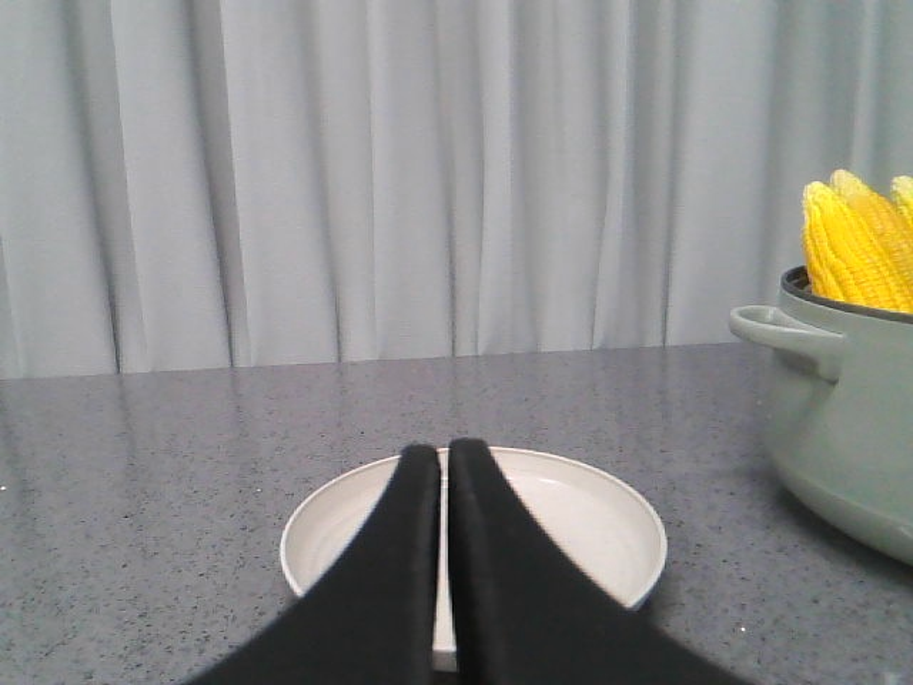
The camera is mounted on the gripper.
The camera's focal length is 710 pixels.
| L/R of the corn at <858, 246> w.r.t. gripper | right |
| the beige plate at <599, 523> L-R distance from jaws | 9.1 cm to the right |
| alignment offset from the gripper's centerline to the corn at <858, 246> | 24.6 cm to the right; 4.5 cm down |
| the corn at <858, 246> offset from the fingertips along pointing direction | 29.4 cm |
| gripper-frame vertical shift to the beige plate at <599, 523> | 18.0 cm down |
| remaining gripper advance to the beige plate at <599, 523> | 21.8 cm |
